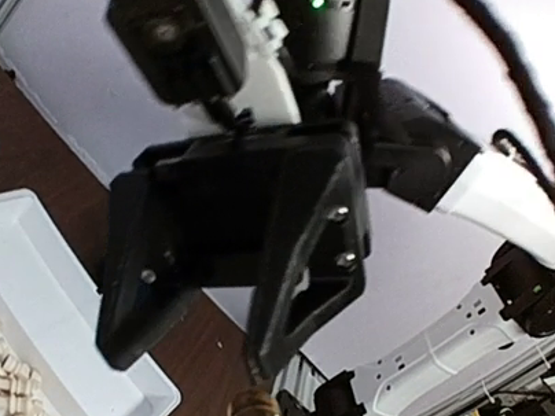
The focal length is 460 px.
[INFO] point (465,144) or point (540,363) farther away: Point (540,363).
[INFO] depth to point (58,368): 377 millimetres.
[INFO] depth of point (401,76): 592 millimetres.
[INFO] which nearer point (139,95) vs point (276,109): Point (276,109).
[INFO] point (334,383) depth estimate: 513 millimetres.
